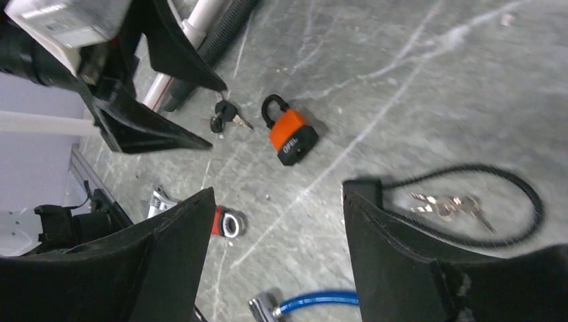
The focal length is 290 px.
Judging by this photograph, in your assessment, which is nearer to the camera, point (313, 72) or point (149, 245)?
point (149, 245)

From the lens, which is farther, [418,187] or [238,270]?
[238,270]

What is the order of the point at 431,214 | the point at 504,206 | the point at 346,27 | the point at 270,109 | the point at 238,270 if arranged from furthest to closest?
the point at 238,270 → the point at 270,109 → the point at 346,27 → the point at 431,214 → the point at 504,206

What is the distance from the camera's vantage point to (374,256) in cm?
9.2

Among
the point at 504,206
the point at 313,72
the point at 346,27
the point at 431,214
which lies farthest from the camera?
the point at 313,72

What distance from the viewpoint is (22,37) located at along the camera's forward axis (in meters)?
0.20

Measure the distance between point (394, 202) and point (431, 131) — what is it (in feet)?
0.22

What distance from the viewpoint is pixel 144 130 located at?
0.22 metres

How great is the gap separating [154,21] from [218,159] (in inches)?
7.84

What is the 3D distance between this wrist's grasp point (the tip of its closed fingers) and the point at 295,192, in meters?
0.17

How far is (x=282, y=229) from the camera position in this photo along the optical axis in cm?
33.0

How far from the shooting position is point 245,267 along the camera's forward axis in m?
0.37

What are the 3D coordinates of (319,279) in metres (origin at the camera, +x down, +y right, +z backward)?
(0.124, 0.032, -0.300)

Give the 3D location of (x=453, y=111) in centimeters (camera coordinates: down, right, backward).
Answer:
(-3.8, 12.7, -22.3)

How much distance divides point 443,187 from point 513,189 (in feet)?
0.14

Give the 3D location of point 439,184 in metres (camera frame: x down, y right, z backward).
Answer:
(0.019, 0.120, -0.230)

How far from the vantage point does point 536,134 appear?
19.4cm

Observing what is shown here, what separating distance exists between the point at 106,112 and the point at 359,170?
8.21 inches

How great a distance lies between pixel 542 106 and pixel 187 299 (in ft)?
0.79

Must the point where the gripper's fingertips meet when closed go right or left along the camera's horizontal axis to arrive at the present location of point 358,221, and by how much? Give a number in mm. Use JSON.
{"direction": "right", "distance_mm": 33}

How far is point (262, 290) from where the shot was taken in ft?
1.15

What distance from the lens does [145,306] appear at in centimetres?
7.9

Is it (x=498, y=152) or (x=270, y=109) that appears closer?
(x=498, y=152)

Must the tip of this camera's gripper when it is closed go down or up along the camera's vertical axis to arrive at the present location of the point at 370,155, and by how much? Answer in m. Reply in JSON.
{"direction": "up", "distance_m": 0.023}

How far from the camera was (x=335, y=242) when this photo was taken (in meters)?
0.29

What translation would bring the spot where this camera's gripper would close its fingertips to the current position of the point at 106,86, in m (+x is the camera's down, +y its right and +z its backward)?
(-0.066, -0.112, -0.037)

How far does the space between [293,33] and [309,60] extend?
4.0 centimetres
